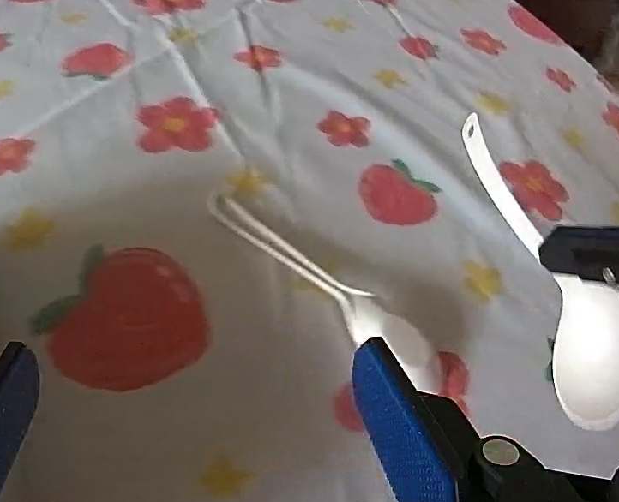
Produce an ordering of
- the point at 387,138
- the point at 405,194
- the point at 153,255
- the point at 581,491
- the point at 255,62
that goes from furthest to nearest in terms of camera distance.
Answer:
the point at 255,62 > the point at 387,138 > the point at 405,194 > the point at 153,255 > the point at 581,491

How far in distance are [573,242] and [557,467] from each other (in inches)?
4.31

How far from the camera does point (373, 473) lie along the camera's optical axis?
0.702 ft

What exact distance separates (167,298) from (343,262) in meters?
0.092

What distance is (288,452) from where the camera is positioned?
21.4 centimetres

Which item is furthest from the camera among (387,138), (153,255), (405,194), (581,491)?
(387,138)

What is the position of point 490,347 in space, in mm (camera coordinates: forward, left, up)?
(260, -95, -50)

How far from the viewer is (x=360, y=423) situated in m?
0.227

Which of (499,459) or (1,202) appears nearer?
(499,459)

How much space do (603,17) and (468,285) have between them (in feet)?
3.890

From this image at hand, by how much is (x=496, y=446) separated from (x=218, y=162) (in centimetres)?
25.2

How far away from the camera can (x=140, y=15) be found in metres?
0.395

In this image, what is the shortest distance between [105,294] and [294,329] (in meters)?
0.093

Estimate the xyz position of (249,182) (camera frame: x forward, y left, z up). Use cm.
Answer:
(30.0, 3.4, 3.9)

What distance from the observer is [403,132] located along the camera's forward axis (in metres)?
0.346

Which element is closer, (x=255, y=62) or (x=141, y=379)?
(x=141, y=379)

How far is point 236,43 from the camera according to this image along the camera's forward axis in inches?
15.15

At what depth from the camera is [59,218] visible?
0.264 metres

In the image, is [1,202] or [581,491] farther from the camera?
[1,202]

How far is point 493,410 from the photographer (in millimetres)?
239

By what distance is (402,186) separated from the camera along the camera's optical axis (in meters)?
0.317

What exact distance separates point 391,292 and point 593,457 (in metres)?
0.144

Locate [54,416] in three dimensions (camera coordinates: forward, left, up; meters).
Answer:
(0.202, 0.107, -0.075)
